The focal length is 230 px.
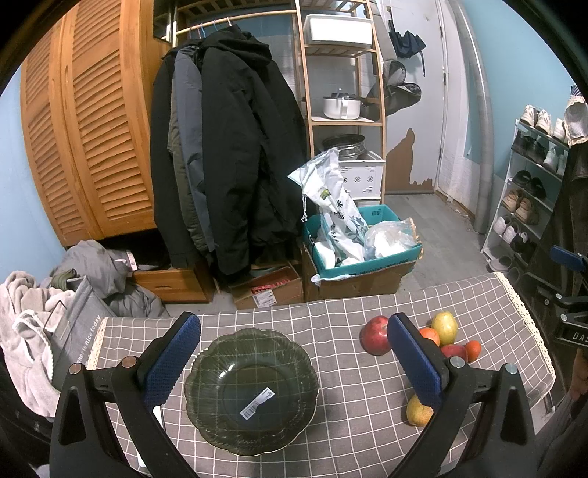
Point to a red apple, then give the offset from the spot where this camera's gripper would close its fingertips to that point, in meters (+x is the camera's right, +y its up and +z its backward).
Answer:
(375, 335), offset (0.152, -0.125, -0.241)

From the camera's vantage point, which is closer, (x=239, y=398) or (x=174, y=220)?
(x=239, y=398)

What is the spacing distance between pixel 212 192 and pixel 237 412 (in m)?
0.505

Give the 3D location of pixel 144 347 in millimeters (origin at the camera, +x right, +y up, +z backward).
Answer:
(-352, -237, -415)

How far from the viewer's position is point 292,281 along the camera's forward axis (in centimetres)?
83.9

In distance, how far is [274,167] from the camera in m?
0.609

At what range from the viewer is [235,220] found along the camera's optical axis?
60.0 centimetres

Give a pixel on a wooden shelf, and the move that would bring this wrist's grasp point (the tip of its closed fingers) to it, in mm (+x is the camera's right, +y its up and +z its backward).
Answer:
[349, 124], offset (208, 489, -589)

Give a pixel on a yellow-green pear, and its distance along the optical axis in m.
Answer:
(445, 327), 0.358 m

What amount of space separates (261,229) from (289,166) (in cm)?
23.8

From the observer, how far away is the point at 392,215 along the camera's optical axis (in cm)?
79.1

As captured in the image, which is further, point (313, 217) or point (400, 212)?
point (400, 212)

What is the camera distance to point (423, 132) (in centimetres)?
142.4

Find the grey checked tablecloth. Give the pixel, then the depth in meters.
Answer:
(342, 423), 0.277 meters

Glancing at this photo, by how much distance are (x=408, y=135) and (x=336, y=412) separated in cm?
183.6

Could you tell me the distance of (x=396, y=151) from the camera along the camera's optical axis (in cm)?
153.5

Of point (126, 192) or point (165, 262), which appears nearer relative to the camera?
point (126, 192)

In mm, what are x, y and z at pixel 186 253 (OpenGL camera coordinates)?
(-340, -19, -669)

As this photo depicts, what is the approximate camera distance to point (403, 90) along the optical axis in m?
0.641

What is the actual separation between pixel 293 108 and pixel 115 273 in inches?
36.18

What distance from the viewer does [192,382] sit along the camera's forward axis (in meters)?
0.328

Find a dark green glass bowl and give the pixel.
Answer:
[251,390]
